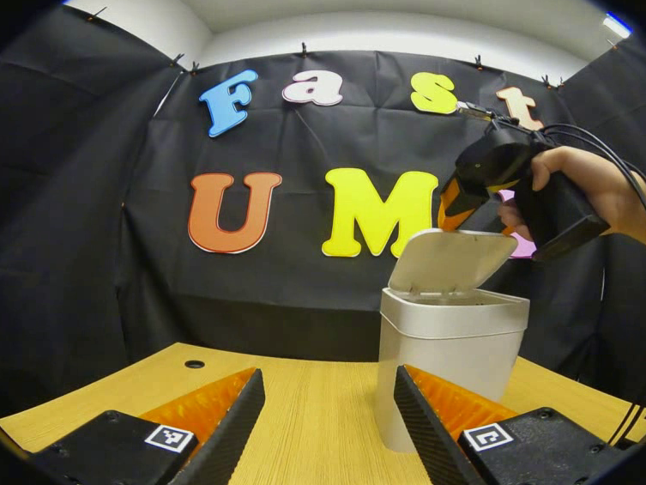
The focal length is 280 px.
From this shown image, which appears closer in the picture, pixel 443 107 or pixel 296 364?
pixel 296 364

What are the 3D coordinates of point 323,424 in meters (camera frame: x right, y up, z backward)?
(-0.003, -0.342, -0.361)

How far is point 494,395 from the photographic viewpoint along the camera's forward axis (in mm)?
259

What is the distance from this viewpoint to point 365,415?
395 millimetres

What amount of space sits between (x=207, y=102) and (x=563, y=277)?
1452mm

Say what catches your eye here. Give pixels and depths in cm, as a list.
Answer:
- desk (311, 457): 26.4 cm
- light bin (445, 346): 26.2 cm

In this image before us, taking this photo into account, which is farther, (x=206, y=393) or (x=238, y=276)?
(x=238, y=276)

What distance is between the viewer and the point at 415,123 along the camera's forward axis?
823mm

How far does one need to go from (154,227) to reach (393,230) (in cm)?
72.5

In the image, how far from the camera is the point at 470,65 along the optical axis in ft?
2.759

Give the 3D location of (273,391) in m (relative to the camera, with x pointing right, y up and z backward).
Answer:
(-0.106, -0.342, -0.475)

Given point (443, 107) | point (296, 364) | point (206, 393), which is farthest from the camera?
point (443, 107)

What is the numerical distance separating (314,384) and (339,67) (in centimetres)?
120.7

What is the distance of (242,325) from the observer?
72.8cm

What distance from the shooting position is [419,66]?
85.5cm

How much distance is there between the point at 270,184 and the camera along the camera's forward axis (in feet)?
2.680

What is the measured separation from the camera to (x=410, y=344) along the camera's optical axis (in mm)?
273

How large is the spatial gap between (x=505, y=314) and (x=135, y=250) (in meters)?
0.934
